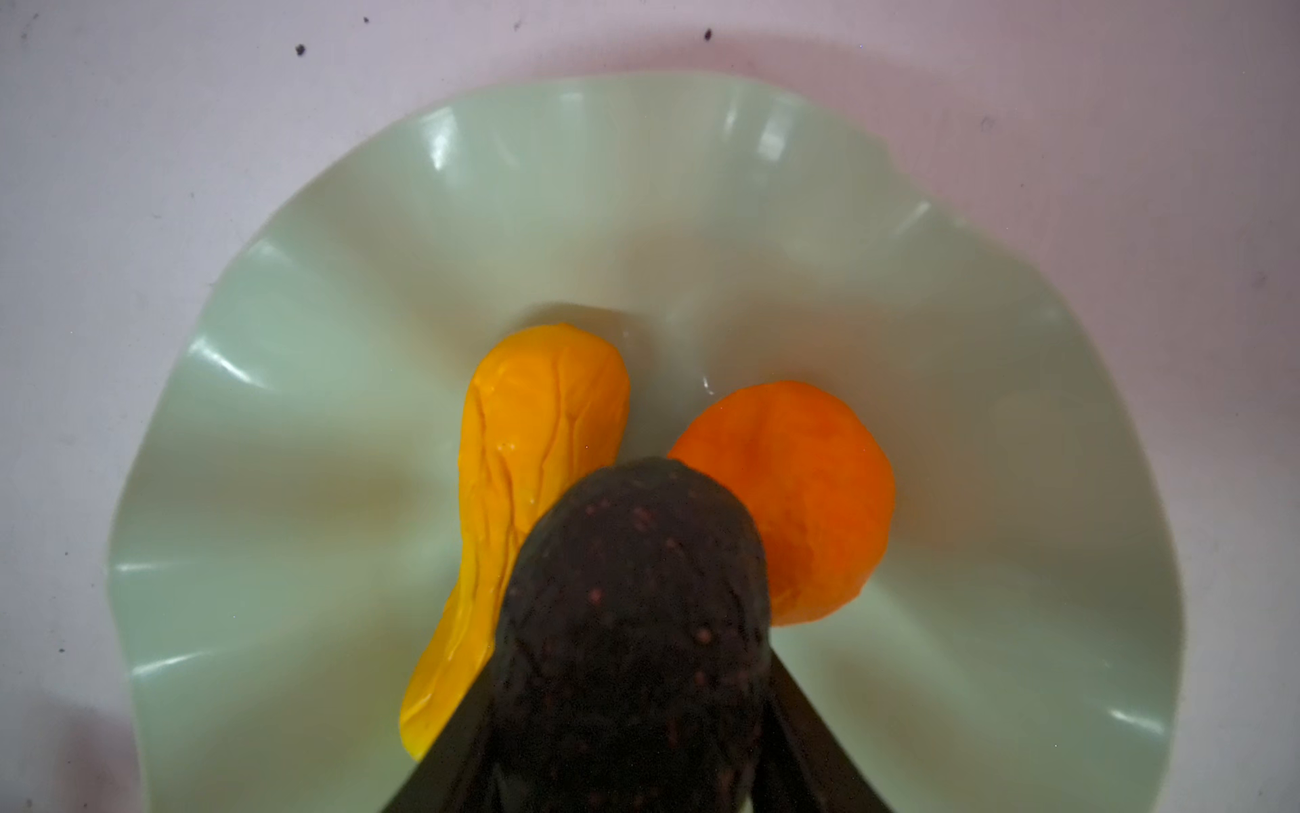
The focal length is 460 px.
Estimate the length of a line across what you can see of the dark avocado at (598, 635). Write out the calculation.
Actual span: about 4.3 cm
Opposite edges: (496, 635), (768, 635)
Span in pixels = 768 - 496 = 272 px
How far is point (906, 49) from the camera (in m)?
0.15
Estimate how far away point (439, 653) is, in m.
0.12
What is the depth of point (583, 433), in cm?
12.2
